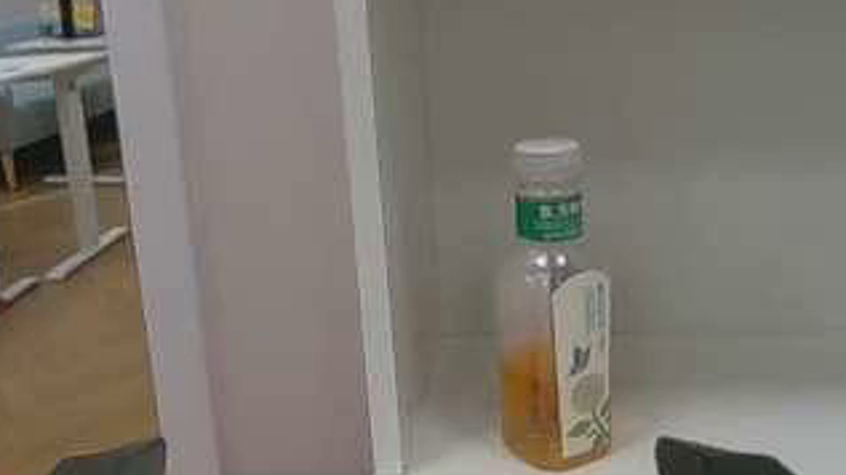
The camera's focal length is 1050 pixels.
Prompt: teleop here, will the small juice bottle fit between the pads at 0.03 meters open?
Response: No

Prompt: If you measured the small juice bottle with a tape, what would you get along its longest side in meters?
Response: 0.199 meters

Prompt: Looking at this photo, what's the depth of the small juice bottle in meters?
Response: 0.606 meters

